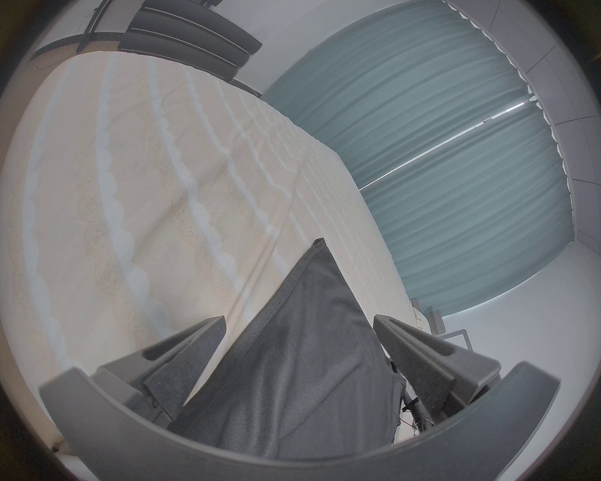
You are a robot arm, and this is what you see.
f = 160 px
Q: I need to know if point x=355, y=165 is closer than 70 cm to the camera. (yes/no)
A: No
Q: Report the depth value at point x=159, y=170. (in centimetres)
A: 12 cm, roughly.
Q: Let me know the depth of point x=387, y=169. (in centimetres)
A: 132 cm or so.
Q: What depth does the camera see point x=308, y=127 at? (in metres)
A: About 1.56 m from the camera.
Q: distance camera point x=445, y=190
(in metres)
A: Its depth is about 1.10 m.
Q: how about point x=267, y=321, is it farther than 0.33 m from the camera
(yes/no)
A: No
